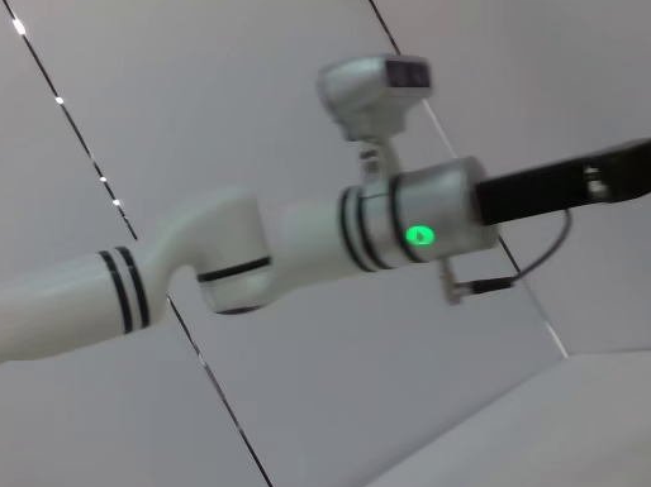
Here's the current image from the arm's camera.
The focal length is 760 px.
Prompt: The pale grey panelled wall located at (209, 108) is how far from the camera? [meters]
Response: Approximately 0.911 metres

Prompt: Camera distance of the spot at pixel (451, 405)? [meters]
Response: Approximately 0.954 metres

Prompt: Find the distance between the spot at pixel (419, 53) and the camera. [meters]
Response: Approximately 0.970 metres

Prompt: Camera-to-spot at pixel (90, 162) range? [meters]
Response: Approximately 0.862 metres

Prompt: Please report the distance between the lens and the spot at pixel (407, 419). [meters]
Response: Approximately 0.939 metres

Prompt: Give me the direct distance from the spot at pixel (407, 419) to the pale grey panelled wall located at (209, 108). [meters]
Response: Approximately 0.446 metres

